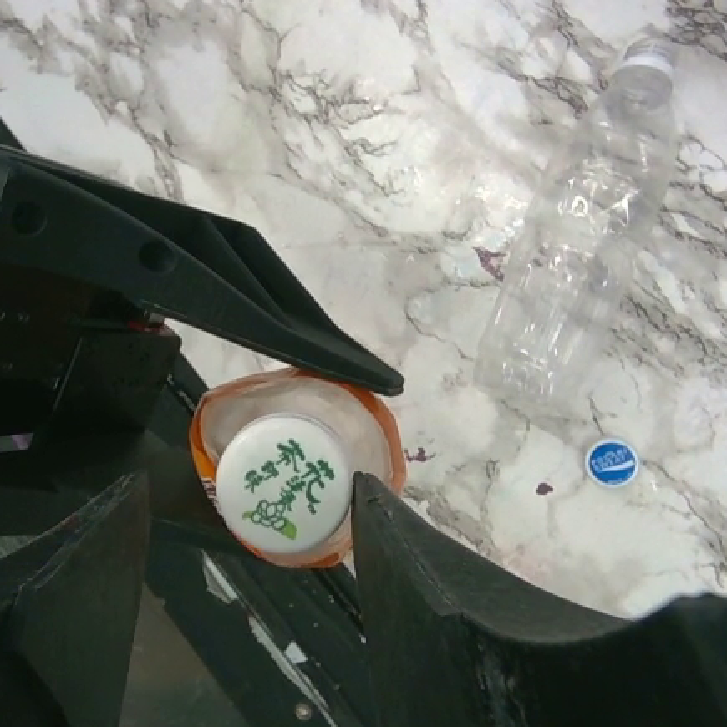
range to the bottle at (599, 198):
15.4 inches.
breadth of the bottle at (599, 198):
2.6 inches.
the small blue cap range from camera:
15.0 inches.
